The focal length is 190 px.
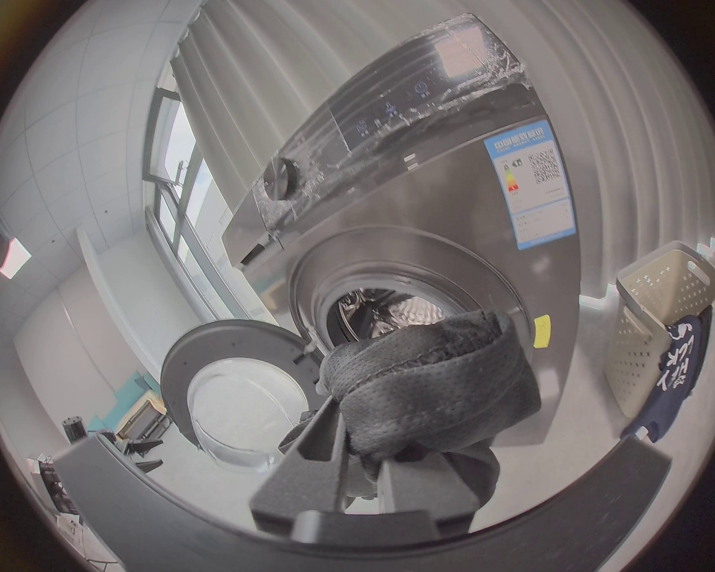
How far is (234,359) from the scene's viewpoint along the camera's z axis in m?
0.362

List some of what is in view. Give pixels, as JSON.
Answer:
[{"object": "black garment", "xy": [432, 388]}, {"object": "dark blue garment", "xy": [673, 373]}]

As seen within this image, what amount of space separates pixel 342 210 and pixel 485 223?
0.162 m

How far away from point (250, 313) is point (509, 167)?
2970mm

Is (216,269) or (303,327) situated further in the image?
(216,269)

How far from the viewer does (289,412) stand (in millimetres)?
351

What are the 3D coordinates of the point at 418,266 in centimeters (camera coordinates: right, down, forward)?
(7.6, -2.4, 23.8)

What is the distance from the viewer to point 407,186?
0.596 feet

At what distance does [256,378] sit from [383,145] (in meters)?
0.455

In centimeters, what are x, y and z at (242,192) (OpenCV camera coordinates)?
(-69.4, -56.2, 99.1)

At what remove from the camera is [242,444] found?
1.154 feet

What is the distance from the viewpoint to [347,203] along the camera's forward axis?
0.726ft

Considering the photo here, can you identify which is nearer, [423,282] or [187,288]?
[423,282]

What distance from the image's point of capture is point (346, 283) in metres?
0.299

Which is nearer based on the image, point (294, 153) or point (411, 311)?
point (294, 153)

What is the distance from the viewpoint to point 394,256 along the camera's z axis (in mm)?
244

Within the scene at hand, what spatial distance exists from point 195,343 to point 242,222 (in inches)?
10.82

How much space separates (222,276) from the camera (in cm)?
237.5
